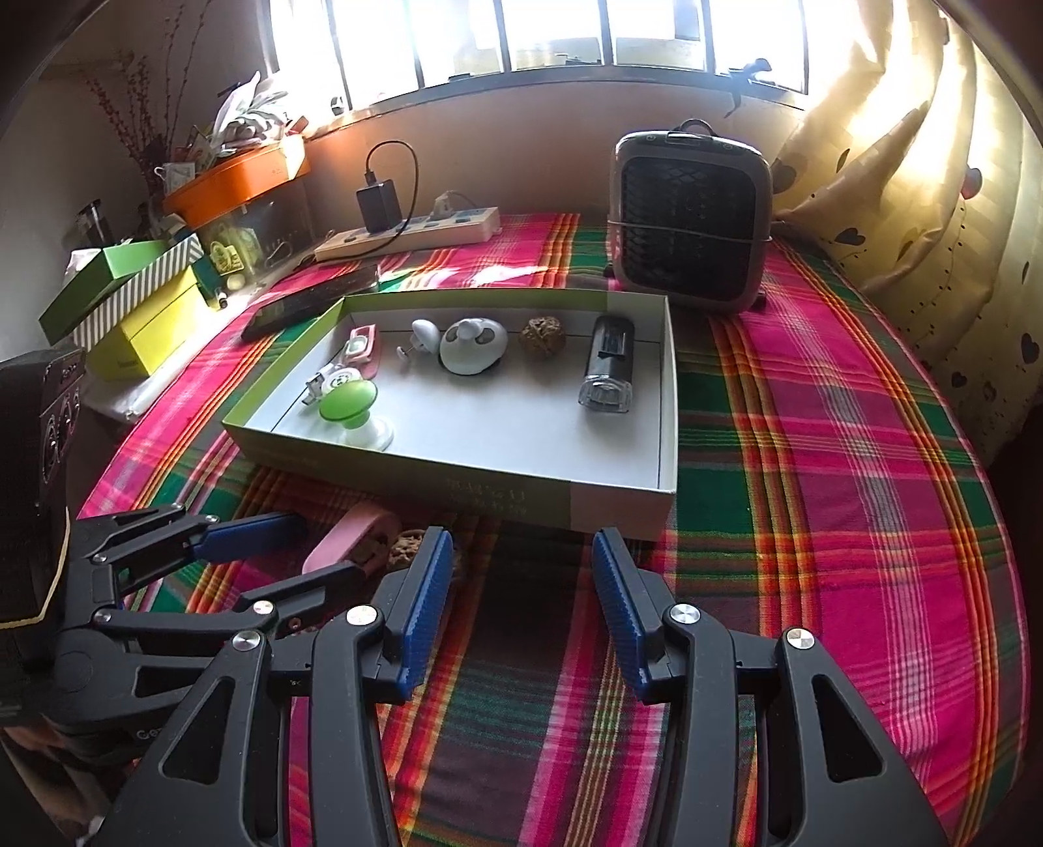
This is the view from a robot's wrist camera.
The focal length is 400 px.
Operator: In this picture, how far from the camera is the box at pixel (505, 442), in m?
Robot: 0.203 meters
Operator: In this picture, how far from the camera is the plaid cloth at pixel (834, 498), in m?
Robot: 0.152 meters
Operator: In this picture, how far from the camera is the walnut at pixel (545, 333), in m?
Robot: 0.228 meters
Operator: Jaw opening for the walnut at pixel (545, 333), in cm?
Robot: 2.6 centimeters
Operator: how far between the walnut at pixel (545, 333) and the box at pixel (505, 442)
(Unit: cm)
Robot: 7.1 centimeters
